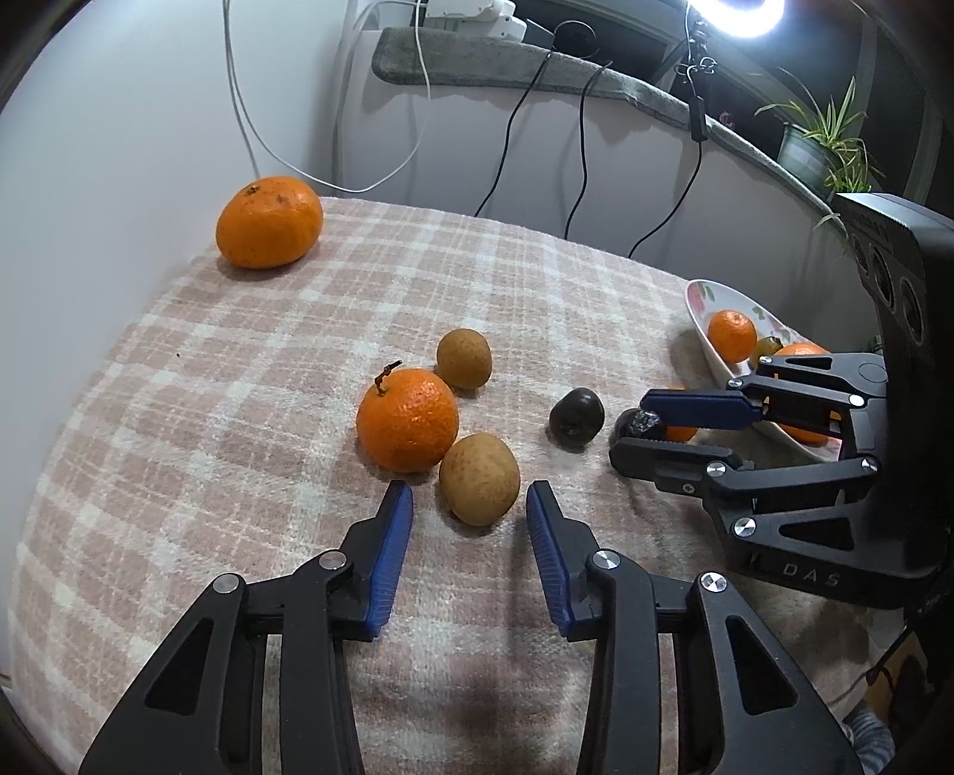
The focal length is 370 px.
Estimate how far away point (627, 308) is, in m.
0.24
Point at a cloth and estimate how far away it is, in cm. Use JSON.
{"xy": [207, 453], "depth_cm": 11.4}
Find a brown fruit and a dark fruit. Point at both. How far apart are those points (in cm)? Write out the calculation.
Brown fruit: at (465, 364), depth ≈ 15.5 cm
Dark fruit: at (578, 415), depth ≈ 14.6 cm
Offset in the image plane ≈ 5.1 cm
Depth offset = 15.5 − 14.6 = 0.9 cm
Straight-line distance = √(offset in the image plane² + depth offset²) = √(5.1² + 0.9²) = 5.2 cm
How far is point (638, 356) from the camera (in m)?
0.21
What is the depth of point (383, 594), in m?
0.08
